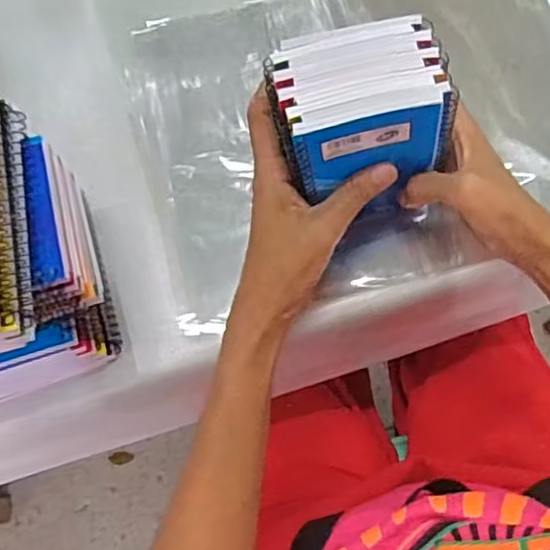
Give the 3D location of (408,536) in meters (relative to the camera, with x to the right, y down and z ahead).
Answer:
(0.085, 0.162, 0.393)

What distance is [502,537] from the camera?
0.36 metres

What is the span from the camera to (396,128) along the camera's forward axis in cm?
34.9

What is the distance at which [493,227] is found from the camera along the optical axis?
1.223ft

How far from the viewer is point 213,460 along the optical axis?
37.4 cm

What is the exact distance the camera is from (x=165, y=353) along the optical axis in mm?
441

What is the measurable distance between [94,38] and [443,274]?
32.1 cm

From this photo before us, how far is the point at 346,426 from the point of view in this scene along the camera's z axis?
24.80 inches

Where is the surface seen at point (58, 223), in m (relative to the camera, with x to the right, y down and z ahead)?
(-0.107, -0.027, 0.357)

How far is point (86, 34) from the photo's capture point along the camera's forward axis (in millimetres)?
520

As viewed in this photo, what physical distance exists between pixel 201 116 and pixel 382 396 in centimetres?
52.8

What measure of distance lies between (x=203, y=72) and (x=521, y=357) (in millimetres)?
385

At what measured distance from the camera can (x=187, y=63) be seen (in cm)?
49.9

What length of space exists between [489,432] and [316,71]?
1.184 ft

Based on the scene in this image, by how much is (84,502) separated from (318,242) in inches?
38.24

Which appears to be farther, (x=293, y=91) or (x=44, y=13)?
(x=44, y=13)

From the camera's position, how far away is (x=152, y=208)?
47.1 centimetres

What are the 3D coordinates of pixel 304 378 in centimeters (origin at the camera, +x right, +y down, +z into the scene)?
(2.6, 7.7, 48.6)

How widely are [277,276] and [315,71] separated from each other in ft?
0.40
